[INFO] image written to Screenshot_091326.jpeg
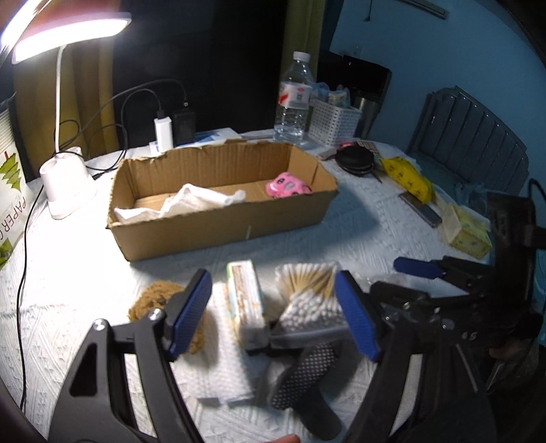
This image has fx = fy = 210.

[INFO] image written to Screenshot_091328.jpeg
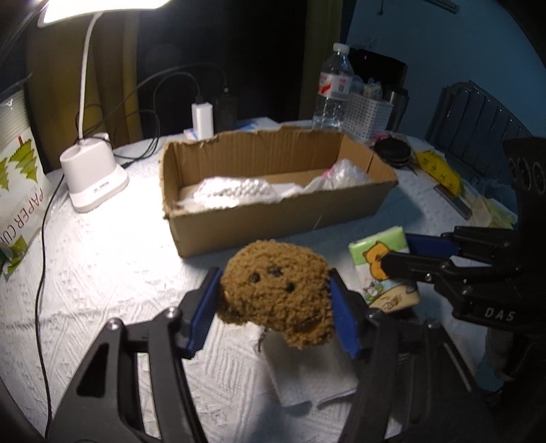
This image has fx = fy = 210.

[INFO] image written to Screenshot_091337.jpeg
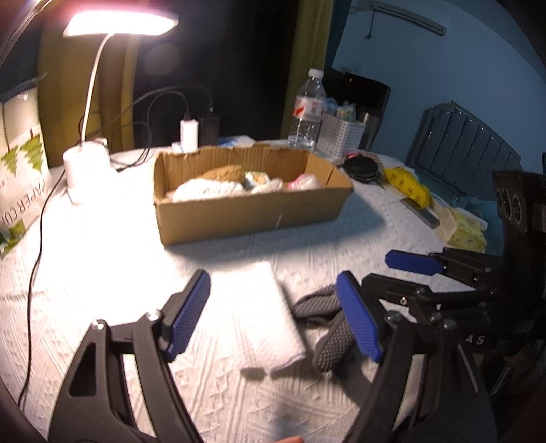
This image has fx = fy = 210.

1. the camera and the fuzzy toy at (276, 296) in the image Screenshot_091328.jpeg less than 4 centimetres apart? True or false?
false
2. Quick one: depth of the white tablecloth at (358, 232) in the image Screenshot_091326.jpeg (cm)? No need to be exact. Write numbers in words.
twenty-nine centimetres
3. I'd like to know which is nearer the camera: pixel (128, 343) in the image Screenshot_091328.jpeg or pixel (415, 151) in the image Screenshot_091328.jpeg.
pixel (128, 343) in the image Screenshot_091328.jpeg
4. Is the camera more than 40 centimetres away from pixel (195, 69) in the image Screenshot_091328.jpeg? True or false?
true
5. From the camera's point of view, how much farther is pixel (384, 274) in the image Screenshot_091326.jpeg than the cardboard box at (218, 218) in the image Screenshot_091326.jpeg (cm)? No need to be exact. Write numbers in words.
four centimetres
